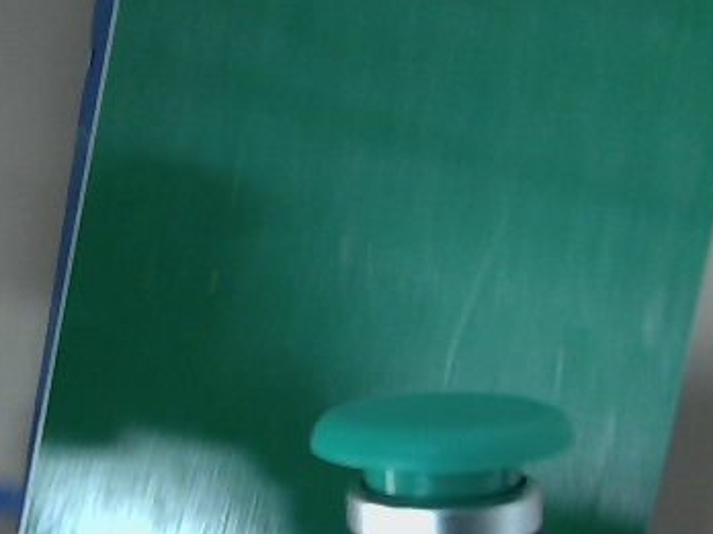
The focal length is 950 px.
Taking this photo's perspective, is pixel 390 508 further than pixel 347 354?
No

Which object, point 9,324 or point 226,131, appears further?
point 9,324

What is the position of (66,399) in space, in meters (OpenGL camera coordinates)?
(-0.064, -0.030, -0.210)

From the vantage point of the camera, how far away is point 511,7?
8.76 inches

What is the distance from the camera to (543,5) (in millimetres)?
224

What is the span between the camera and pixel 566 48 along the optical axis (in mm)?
224

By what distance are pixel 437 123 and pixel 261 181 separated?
42mm

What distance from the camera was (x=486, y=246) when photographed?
0.222 metres

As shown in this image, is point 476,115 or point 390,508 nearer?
point 390,508

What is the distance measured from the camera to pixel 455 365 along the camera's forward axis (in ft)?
0.725

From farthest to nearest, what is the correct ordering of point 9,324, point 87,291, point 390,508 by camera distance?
1. point 9,324
2. point 87,291
3. point 390,508

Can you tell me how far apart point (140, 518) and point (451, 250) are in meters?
0.094

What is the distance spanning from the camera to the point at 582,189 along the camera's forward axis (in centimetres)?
22.5

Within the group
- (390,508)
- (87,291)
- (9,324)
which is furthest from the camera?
(9,324)

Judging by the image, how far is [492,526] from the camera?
13.3 cm

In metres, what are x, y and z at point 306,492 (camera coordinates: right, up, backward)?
(-0.012, -0.052, -0.217)

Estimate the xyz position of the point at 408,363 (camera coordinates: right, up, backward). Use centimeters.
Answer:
(1.2, -2.2, -22.0)

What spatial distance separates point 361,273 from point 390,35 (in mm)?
53

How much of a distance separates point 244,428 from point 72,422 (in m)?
0.038

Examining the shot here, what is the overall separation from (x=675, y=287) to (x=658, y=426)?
34 mm

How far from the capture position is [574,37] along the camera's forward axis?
0.225m

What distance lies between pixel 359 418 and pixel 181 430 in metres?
0.077

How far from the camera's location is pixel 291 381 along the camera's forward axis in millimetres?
216
